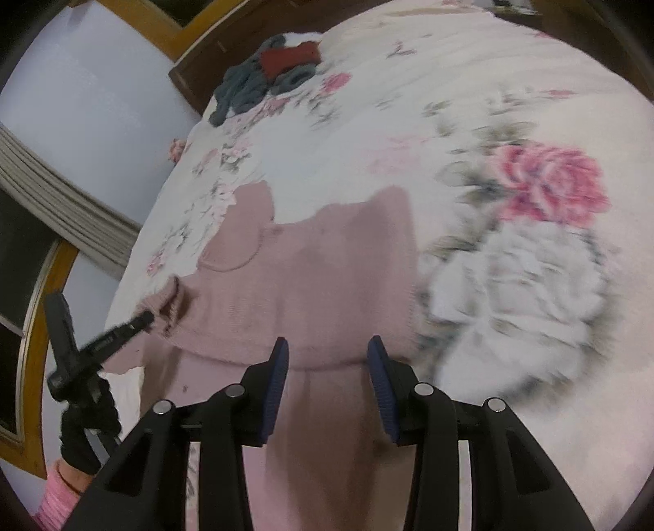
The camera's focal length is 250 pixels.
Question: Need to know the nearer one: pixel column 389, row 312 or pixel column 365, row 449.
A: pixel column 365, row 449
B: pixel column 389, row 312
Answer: A

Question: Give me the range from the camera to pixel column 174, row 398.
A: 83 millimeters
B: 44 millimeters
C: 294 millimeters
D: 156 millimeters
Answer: C

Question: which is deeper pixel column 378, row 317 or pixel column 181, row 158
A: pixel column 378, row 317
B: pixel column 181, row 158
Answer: B

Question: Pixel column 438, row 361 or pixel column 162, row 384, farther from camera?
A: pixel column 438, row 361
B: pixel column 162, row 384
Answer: B

